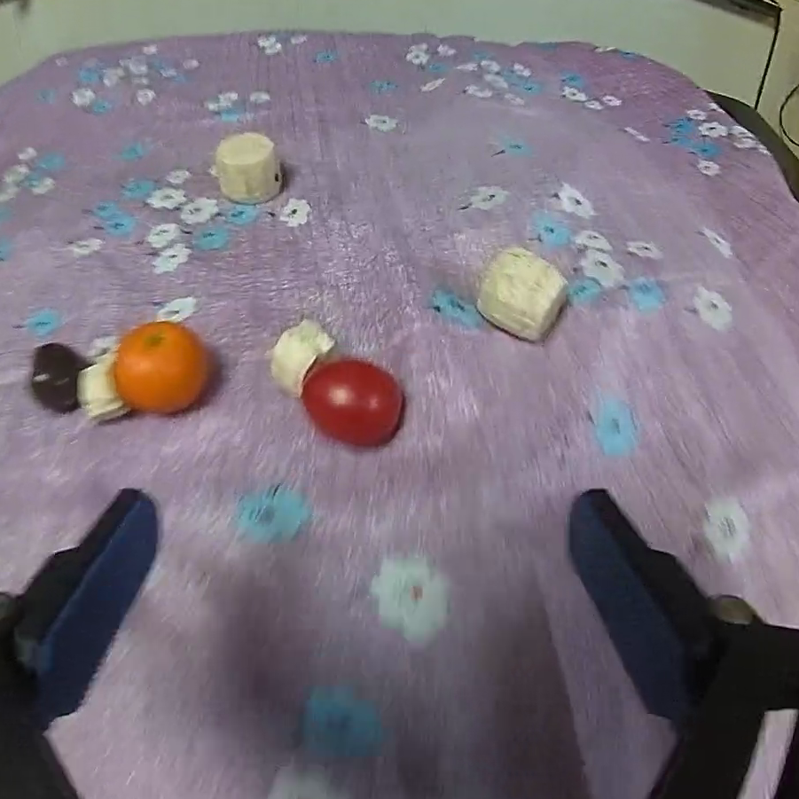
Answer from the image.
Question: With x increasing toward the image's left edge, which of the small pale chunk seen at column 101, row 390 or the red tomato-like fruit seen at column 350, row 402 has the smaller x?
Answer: the red tomato-like fruit

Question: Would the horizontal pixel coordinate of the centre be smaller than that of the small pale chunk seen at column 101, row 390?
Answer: no

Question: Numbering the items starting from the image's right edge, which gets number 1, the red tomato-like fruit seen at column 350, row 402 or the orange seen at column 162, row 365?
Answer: the red tomato-like fruit

